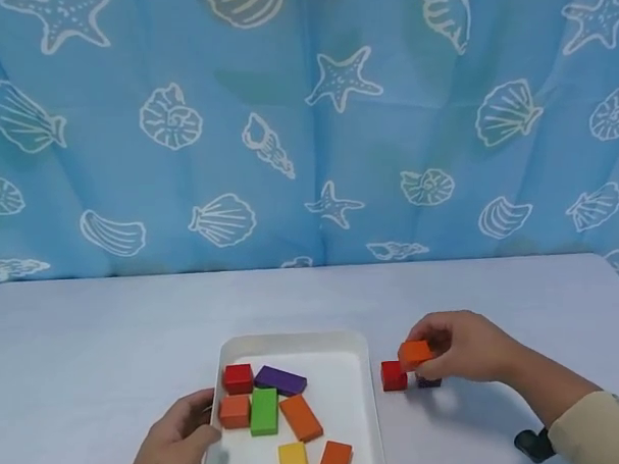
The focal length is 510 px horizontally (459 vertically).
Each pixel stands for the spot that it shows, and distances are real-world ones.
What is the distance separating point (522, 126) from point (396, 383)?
16.69 inches

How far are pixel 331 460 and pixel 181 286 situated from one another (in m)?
0.412

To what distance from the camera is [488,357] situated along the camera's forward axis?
19.72 inches

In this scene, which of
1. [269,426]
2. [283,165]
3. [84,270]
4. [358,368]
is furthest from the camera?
[84,270]

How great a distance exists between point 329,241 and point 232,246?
0.495ft

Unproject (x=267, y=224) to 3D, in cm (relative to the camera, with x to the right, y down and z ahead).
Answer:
(-6.1, -1.1, 78.7)

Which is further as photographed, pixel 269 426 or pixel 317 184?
pixel 317 184

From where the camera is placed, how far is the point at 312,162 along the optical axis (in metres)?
0.697

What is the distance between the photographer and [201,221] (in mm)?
768

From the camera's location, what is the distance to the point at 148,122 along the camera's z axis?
65.9 centimetres

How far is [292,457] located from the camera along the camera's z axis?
54.3 centimetres

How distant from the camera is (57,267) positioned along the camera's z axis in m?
0.814

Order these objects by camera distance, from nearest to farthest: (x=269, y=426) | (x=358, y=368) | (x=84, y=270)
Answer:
(x=269, y=426)
(x=358, y=368)
(x=84, y=270)

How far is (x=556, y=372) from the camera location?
17.72 inches

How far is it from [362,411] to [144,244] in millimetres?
422

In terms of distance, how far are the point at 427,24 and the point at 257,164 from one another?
0.946ft

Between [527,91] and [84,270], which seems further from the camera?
[84,270]

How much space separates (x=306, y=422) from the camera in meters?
0.575

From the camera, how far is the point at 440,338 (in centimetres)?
58.7

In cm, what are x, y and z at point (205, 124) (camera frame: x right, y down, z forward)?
(-12.9, -15.0, 67.9)

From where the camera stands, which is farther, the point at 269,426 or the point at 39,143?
the point at 39,143

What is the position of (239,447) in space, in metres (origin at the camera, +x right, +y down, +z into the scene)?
(-0.079, 0.269, 0.562)

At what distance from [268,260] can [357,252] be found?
14.4 cm
